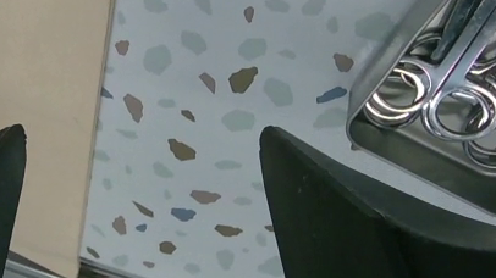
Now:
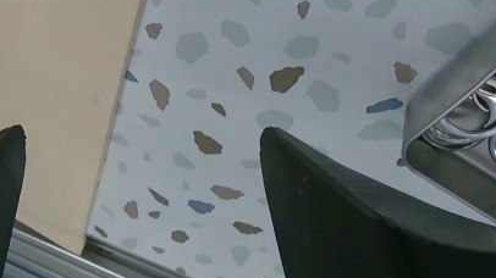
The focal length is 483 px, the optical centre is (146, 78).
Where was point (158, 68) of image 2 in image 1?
[130, 83]
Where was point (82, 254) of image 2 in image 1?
out of view
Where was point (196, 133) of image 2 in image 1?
[170, 141]
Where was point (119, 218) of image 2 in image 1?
[108, 236]
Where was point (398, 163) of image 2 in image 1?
[352, 148]
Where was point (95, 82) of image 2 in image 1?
[75, 102]
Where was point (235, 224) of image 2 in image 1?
[216, 228]
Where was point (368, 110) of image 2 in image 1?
[318, 100]
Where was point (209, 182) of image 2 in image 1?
[188, 188]
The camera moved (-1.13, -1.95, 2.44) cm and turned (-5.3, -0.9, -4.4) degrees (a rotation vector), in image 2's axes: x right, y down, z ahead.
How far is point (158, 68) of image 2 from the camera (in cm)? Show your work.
Match in image 1: (130, 83)
Lens distortion: small
Corrected for the turn = (130, 83) rotated by (5.3, 0.9, 4.4) degrees = (139, 37)
Shift in y = 37 − 68 = -31 px
Pixels from centre = 37 − 78 = -41 px
Depth = (focal length × move down − pixels from centre × move ahead) ÷ shift = (483 × (-1.95) − (-41) × 2.44) ÷ (-31) = (-941.85 − (-100.04)) ÷ (-31) = -841.81 ÷ (-31) = 27.2 cm
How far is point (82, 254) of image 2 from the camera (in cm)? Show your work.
Match in image 1: out of view, so can't triangulate
Estimated depth ≈ 42.5 cm
